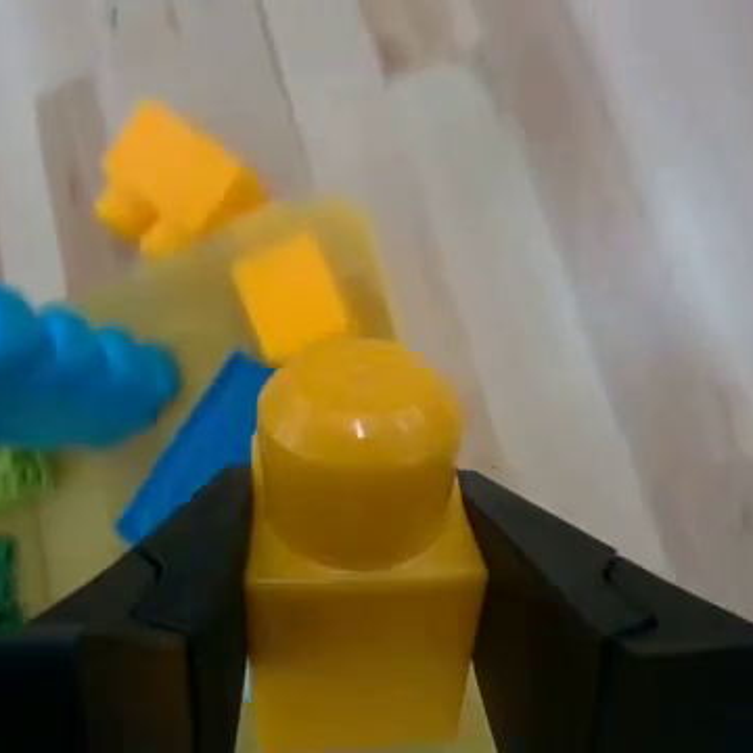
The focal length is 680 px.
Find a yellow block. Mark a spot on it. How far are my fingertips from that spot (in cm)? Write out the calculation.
Where the fingertips would meet: at (359, 497), depth ≈ 10.9 cm
Yellow block: at (180, 187), depth ≈ 29.2 cm
Ahead = object depth - fingertip depth = 29.2 - 10.9 = 18.3 cm
Right of the fingertips ≈ -5.9 cm
Down from the fingertips ≈ -10.2 cm
Straight-line distance = √(ahead² + right² + down²) = √(18.3² + (-5.9)² + (-10.2)²) = 21.8 cm
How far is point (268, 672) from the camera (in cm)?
9.0
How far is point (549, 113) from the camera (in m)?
0.281
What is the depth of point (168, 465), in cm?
29.4
